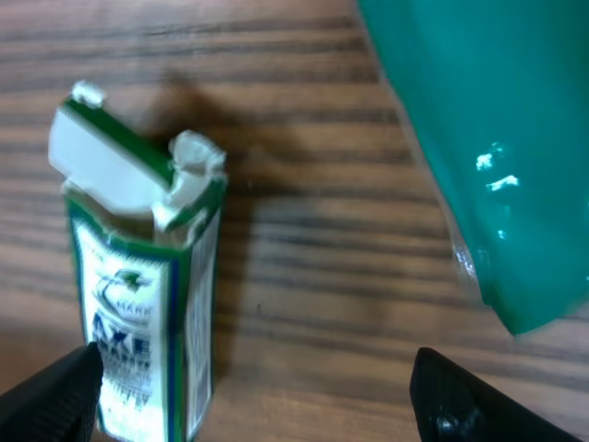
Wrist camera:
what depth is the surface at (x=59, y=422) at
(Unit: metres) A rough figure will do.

0.07

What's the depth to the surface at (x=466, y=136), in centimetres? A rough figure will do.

8

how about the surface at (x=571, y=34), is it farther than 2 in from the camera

Yep.

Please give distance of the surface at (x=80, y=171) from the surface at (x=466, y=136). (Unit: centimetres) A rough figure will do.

8

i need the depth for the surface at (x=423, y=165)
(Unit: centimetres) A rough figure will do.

9

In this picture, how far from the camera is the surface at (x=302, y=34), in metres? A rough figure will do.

0.08

